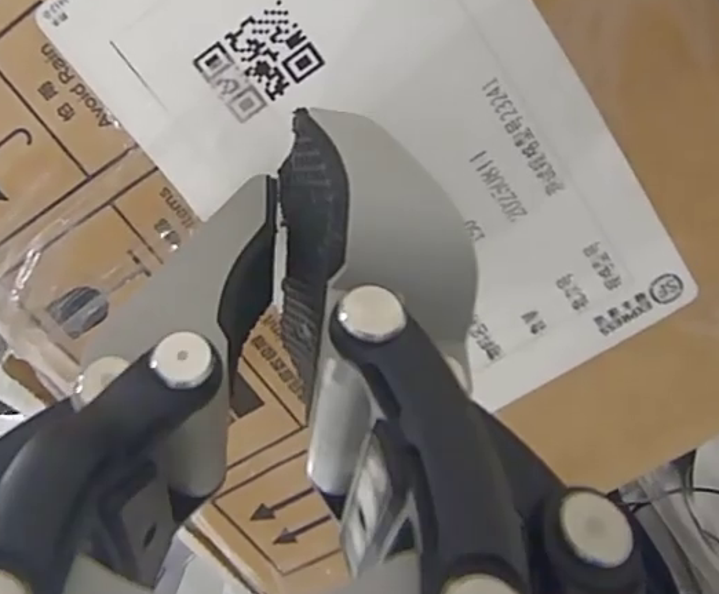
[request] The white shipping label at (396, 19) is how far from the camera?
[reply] ~12.0 cm.
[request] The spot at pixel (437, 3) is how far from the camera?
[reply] ~11.9 cm.
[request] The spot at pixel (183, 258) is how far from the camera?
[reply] ~10.6 cm.
